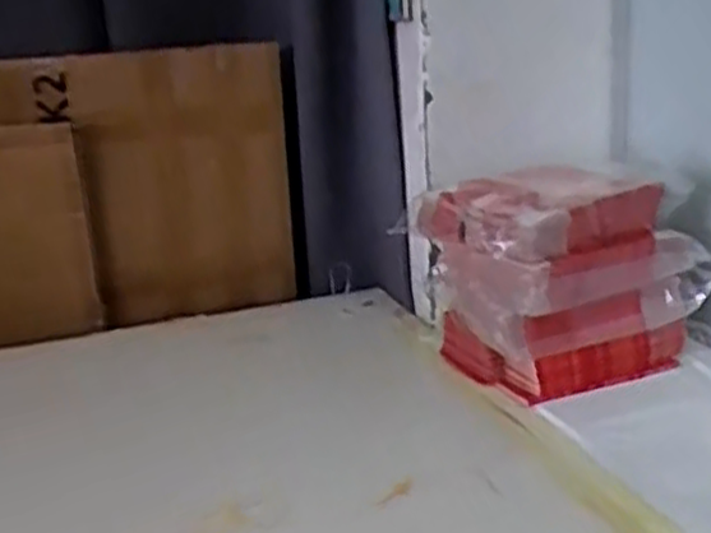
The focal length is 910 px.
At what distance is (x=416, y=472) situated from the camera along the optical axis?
75.3 centimetres

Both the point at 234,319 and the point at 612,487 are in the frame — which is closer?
the point at 612,487

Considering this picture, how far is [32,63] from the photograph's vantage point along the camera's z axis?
111.1 centimetres

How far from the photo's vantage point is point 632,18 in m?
1.041

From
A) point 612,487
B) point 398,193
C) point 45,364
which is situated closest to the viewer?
point 612,487

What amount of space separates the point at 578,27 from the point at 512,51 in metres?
0.087

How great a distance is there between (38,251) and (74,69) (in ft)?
0.769

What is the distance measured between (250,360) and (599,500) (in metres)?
0.488

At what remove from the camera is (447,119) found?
1.073m

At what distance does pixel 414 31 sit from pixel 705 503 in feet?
1.997

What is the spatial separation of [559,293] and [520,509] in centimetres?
23.7

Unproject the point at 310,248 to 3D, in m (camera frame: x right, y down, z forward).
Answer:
(-0.062, -0.026, 1.268)

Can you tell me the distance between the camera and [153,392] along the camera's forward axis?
1030 millimetres

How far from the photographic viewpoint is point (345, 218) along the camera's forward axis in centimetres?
125.7

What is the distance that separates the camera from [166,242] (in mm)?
1266

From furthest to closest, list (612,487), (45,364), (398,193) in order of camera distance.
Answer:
1. (398,193)
2. (45,364)
3. (612,487)

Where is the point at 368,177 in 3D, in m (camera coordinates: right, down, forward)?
(0.017, -0.120, 1.235)

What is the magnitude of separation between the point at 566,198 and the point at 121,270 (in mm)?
670

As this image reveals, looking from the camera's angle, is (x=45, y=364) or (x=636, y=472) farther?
(x=45, y=364)

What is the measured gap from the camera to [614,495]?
2.288 feet

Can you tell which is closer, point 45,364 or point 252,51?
point 45,364

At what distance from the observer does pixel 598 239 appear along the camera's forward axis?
35.25 inches

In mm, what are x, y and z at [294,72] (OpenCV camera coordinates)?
(-87, -276, 1298)
